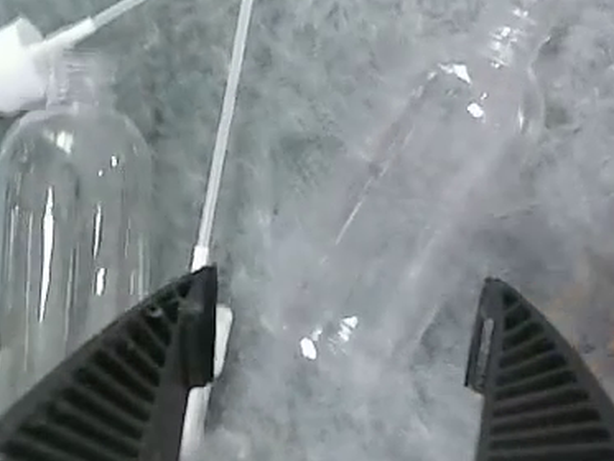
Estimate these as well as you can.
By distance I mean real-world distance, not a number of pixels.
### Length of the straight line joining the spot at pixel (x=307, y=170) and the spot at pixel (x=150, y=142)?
4.9 centimetres

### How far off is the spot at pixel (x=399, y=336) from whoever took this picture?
23.1 centimetres

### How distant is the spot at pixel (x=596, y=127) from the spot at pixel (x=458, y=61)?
4.8 centimetres

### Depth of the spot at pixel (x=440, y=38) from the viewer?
22.9 centimetres

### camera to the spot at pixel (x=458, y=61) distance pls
22.9 centimetres

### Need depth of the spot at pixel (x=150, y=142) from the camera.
22.7 centimetres

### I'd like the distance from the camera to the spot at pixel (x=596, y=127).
23.1 centimetres

